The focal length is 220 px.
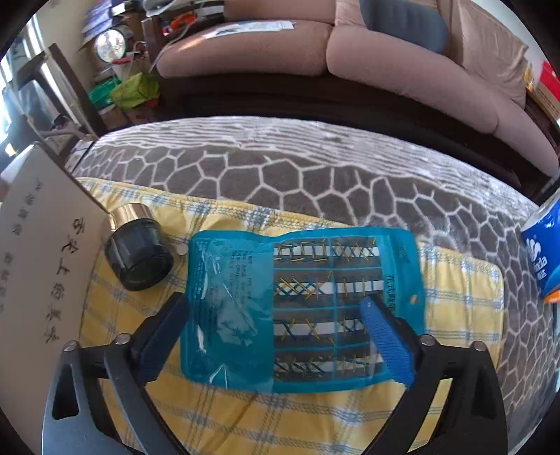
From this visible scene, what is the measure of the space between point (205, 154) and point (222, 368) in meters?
0.176

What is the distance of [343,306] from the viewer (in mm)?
114

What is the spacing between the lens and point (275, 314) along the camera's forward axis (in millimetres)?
115

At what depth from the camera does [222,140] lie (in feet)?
0.642

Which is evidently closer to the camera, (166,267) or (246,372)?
(246,372)

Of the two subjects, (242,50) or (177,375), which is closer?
(177,375)

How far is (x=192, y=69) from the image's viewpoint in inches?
20.00

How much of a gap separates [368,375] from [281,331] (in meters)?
0.058

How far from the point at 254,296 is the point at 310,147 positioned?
0.464ft

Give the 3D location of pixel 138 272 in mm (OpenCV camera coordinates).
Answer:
(-85, 25, 113)

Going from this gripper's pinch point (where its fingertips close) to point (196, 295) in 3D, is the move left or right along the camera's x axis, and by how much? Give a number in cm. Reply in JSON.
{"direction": "left", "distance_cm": 5.1}

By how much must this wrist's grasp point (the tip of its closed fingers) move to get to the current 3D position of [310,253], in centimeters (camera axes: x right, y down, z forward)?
(2.1, -2.3, 0.2)

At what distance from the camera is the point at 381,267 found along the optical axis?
124mm

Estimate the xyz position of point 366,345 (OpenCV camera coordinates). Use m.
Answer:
(0.052, 0.065, 0.102)

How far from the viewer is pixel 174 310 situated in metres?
0.089

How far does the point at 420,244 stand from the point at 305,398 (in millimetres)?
134

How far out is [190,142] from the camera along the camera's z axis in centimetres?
19.7

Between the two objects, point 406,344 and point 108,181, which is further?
point 108,181

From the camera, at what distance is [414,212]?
0.499 ft

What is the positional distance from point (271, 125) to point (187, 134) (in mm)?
94

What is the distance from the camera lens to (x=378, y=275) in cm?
12.1

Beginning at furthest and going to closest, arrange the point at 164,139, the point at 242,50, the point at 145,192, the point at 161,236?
1. the point at 242,50
2. the point at 164,139
3. the point at 145,192
4. the point at 161,236

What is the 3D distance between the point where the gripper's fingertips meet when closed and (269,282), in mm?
10

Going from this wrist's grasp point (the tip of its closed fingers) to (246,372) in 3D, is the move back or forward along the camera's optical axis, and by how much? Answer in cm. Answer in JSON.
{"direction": "back", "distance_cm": 2.8}

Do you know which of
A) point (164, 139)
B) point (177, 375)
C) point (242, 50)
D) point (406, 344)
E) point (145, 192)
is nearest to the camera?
point (406, 344)

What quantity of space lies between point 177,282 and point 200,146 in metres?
0.134

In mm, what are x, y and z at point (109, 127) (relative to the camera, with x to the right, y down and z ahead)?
(-974, -619, 869)
